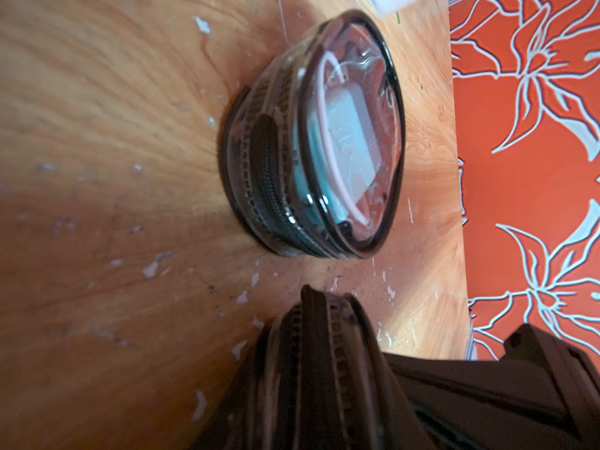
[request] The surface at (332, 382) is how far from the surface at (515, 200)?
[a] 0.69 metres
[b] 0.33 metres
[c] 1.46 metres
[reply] a
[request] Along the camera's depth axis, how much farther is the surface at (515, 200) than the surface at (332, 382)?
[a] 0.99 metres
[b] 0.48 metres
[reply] b
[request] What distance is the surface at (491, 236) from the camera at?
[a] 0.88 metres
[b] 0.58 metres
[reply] b
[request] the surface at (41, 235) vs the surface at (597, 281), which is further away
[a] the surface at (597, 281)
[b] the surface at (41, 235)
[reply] a
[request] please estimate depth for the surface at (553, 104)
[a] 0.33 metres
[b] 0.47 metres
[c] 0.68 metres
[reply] b
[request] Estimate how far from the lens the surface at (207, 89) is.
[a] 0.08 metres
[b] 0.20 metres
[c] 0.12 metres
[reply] a
